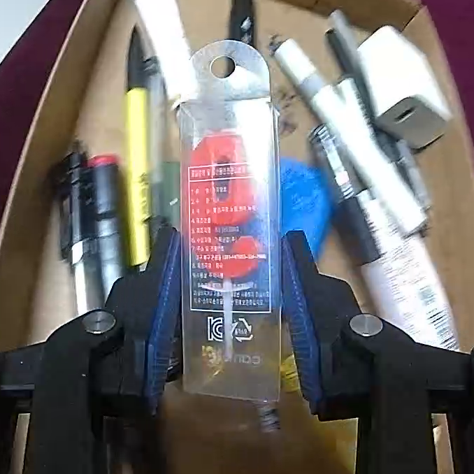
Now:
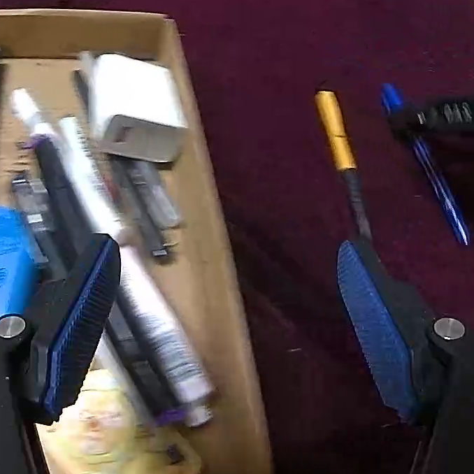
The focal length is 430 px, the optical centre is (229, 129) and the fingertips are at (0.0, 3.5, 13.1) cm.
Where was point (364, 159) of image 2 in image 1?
out of view
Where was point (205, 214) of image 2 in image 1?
[471, 207]
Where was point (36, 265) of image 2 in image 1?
[331, 230]
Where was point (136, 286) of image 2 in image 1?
[423, 265]
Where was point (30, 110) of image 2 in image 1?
[303, 60]
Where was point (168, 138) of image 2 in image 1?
[436, 127]
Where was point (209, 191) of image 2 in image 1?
out of view
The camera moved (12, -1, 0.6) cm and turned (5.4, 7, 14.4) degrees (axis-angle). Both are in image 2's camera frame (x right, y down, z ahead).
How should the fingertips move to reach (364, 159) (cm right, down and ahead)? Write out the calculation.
In image 1: out of view, so can't triangulate
Depth by eye ~ 29.1 cm
Right of the camera ~ 9.5 cm
Down from the camera ~ 2.1 cm
Offset = (right, down, depth) - fingertips = (9.5, 2.1, 29.1) - (0.0, 3.5, 13.1) = (9.5, -1.4, 16.0) cm
Would closing now pinch that exact spot? no
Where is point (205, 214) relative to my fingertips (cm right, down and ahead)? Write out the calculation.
In image 1: (471, 207)
Lens distortion: too large to triangulate
Depth by eye ~ 20.4 cm
Right of the camera = (x - centre x) * depth / focal length = (205 - 229) * 20.4 / 430 = -1.1 cm
Down from the camera = (y - centre y) * depth / focal length = (214 - 129) * 20.4 / 430 = 4.0 cm
Offset = (right, down, depth) - fingertips = (-1.1, 4.0, 20.4) - (0.0, 3.5, 13.1) = (-1.1, 0.5, 7.3) cm
Would closing now pinch that exact spot? no
